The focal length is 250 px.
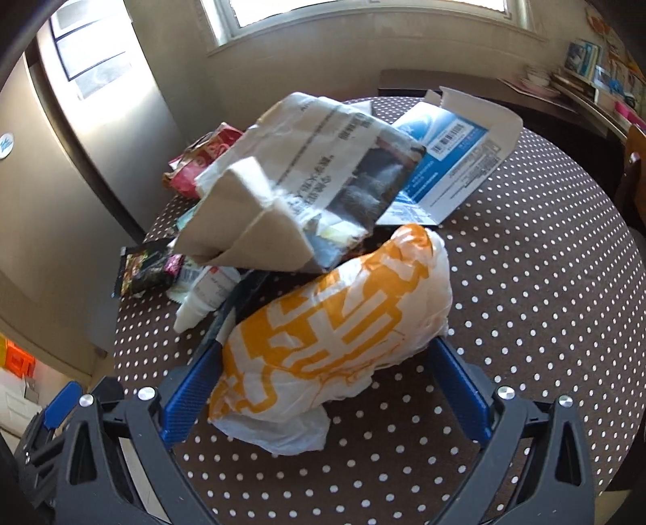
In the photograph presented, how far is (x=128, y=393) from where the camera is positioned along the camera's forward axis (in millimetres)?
119

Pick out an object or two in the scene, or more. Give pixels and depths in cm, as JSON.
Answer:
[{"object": "orange-and-white plastic bag", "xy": [335, 327], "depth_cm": 8.1}, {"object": "folded paper bag", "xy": [258, 218], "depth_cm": 7.5}, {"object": "blue-and-white flattened carton", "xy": [448, 157], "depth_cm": 16.3}]

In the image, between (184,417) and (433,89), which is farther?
(433,89)

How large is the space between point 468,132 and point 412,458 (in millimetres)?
217

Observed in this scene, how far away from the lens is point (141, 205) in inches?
27.86

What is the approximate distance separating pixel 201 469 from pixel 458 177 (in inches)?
9.70

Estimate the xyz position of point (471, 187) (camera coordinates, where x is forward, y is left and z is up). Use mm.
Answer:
(145, -102, 59)

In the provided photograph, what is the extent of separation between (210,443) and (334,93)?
1245mm

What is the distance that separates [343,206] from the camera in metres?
0.11

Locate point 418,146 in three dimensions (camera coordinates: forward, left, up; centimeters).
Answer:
(10.8, -4.7, 6.3)

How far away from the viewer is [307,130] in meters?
0.12

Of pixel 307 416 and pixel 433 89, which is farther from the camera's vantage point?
pixel 433 89

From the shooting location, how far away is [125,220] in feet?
2.14

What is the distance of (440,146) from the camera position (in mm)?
169

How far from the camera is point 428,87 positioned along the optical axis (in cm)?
54.5

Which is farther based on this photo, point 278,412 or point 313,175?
point 313,175

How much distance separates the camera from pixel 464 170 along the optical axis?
0.15 metres

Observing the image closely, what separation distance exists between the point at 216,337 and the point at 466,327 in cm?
11.7
